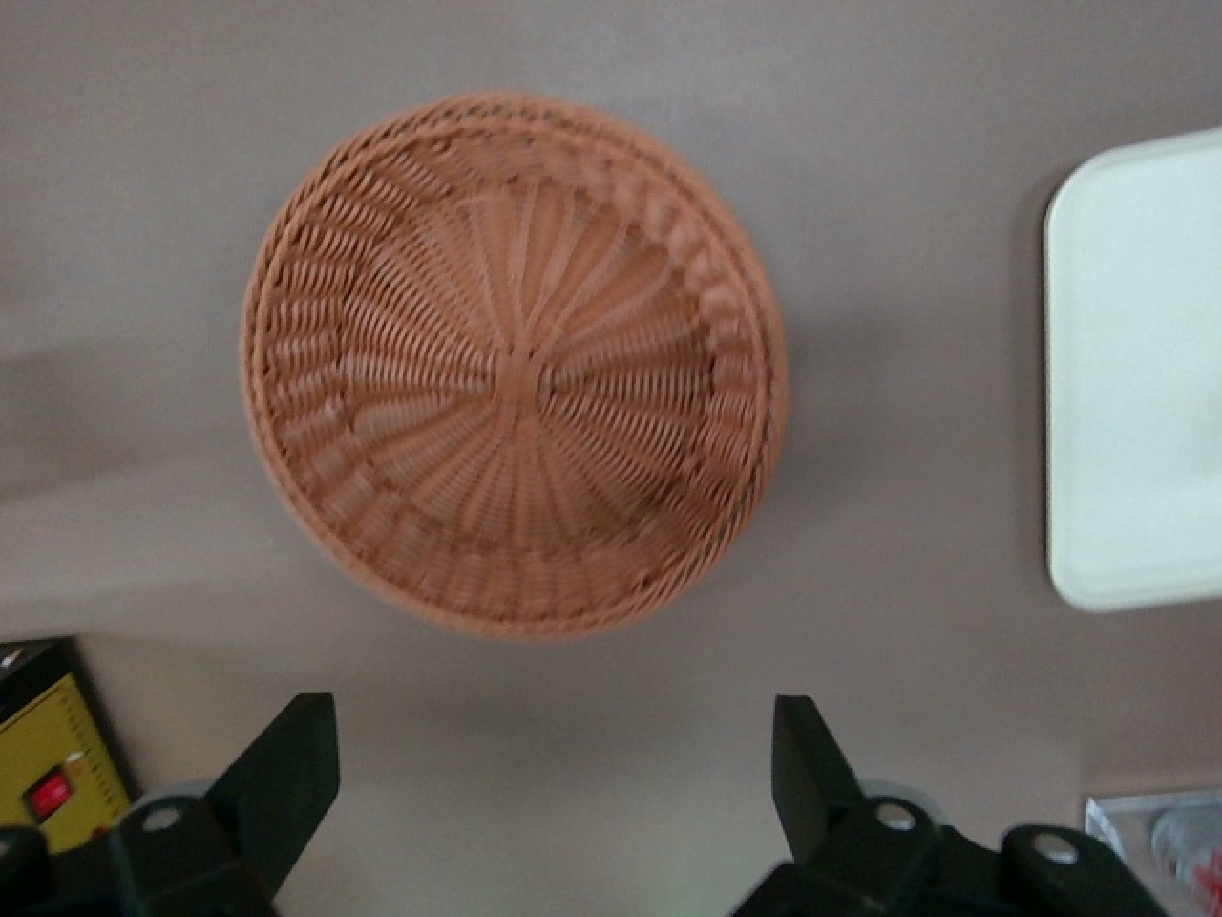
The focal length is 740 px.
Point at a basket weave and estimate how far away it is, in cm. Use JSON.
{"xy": [516, 335], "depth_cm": 42.1}
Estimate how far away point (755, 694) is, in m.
0.505
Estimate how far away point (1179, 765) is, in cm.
49.9
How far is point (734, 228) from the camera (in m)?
0.352
